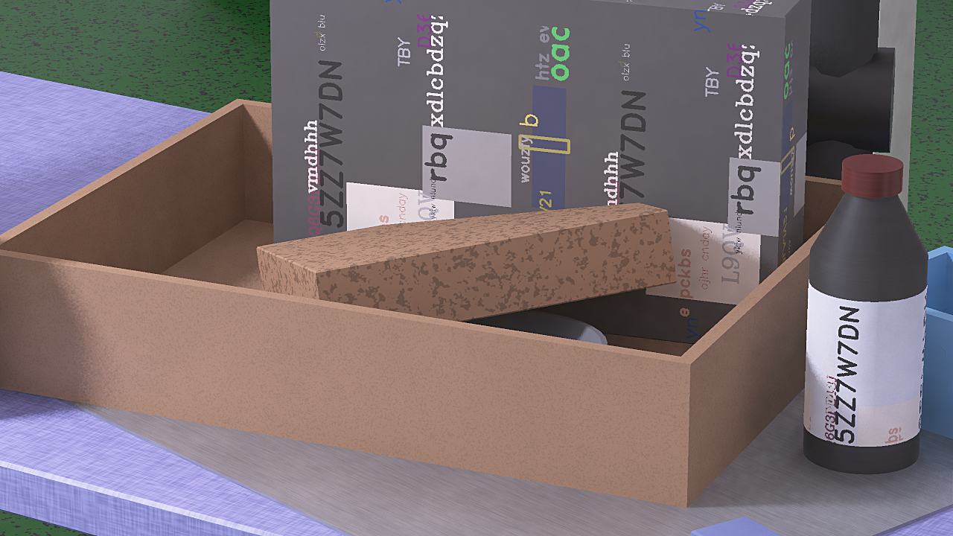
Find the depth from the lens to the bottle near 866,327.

1.80m

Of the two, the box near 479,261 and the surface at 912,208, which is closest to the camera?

The box near 479,261

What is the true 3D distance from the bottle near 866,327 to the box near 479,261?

0.22m

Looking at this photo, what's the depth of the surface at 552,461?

1.80m

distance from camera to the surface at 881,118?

2.05m

